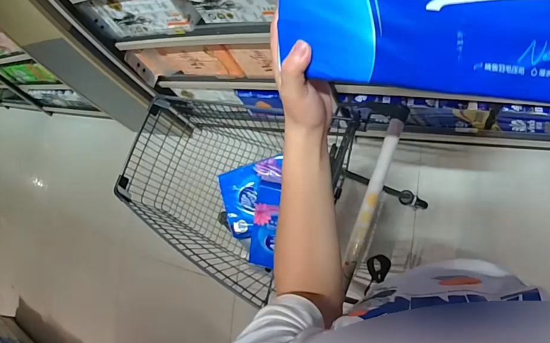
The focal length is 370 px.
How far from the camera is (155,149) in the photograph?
1209 millimetres

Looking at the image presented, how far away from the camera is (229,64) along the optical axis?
1.337m

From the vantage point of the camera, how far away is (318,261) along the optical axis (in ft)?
1.412

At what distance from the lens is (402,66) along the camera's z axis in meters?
0.285

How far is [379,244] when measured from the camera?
149.1cm

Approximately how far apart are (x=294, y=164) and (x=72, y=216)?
201.7 cm

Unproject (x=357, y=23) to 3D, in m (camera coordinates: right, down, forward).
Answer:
(0.064, -0.122, 0.280)

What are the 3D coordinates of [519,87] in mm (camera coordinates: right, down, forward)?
(200, -68, 250)

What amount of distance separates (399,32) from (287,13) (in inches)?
3.93

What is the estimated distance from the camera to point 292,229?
16.72 inches

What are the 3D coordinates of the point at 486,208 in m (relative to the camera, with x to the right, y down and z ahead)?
(0.825, 0.168, 1.289)

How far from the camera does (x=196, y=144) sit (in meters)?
1.346

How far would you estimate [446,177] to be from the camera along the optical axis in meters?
1.423

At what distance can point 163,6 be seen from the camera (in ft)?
3.617
